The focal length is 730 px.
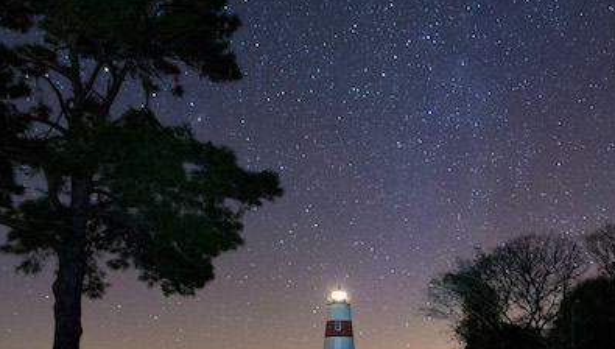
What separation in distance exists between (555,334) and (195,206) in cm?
1601

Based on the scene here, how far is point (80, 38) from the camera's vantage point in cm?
1949

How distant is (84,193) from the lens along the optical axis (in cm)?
1907

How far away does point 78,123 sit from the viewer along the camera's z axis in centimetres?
1834

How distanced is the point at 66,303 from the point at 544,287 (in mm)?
20592

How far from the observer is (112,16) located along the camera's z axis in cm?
1775

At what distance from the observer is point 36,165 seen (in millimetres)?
19267

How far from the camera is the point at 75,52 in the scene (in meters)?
20.0

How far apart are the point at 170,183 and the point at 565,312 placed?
18.5 m

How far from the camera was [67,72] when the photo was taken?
1999cm

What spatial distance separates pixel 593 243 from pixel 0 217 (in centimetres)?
2833

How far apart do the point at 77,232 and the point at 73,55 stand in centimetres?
494

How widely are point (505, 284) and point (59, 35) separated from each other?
21.8 m

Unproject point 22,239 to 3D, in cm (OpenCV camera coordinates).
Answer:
(-701, 159, 1857)

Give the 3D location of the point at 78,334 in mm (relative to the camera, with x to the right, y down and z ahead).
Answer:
(-5597, 3910, 18439)

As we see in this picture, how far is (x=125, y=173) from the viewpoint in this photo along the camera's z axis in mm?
17768

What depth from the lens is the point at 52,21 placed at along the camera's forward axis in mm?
18294

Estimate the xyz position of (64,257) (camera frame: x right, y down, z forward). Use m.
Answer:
(-6.01, 2.06, 18.63)
